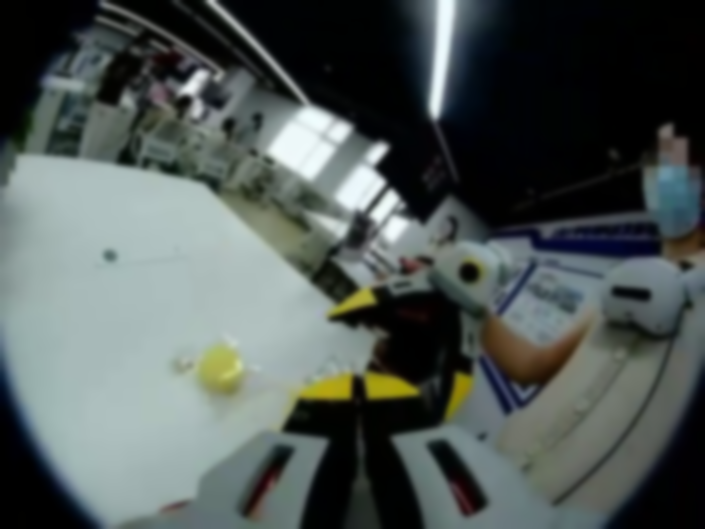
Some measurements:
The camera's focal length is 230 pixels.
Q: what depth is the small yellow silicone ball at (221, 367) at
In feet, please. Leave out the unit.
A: 1.0
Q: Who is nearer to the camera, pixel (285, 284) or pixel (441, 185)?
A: pixel (285, 284)
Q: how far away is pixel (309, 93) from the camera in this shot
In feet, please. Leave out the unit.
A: 13.6
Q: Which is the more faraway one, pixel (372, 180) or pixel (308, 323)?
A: pixel (372, 180)
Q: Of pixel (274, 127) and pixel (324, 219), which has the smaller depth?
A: pixel (324, 219)
